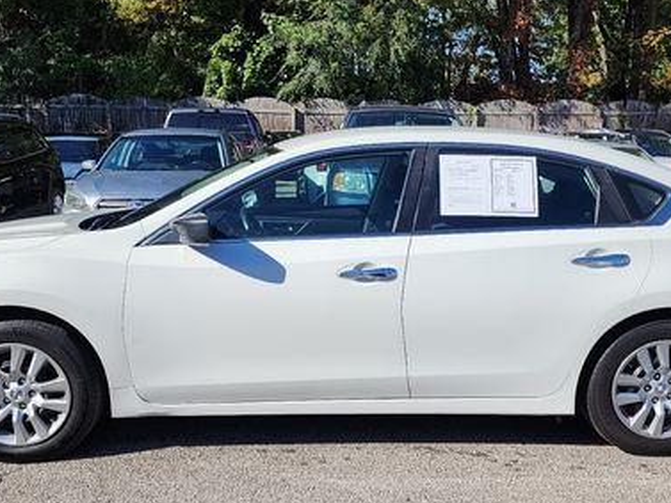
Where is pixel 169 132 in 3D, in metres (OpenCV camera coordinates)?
(-1.99, -1.43, 10.74)

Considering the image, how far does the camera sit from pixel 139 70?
88.4ft

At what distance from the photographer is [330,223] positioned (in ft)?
14.9

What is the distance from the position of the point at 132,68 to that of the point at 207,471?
2425 centimetres

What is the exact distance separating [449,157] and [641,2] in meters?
29.1

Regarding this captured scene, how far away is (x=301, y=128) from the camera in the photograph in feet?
76.7

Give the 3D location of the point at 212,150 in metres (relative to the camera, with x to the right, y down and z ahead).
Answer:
(-1.45, -1.20, 10.55)

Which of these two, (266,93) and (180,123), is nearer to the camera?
(180,123)

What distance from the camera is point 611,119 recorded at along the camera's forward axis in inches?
996

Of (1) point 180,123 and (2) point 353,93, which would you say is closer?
(1) point 180,123

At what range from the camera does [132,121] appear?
2432cm

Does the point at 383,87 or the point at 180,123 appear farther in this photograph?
the point at 383,87

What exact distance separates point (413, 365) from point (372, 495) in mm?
698

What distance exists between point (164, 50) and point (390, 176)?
24846mm

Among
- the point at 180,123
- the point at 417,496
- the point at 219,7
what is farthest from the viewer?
the point at 219,7

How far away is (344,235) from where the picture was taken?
173 inches

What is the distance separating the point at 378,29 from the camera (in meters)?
26.0

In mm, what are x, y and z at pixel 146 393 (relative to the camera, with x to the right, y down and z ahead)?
(-933, 705, 4331)

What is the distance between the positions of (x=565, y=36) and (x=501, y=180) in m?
35.5

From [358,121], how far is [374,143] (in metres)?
10.2

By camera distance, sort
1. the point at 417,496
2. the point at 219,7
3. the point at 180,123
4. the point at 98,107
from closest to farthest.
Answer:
1. the point at 417,496
2. the point at 180,123
3. the point at 98,107
4. the point at 219,7

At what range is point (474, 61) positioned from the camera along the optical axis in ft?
103

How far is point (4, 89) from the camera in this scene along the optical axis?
25448mm
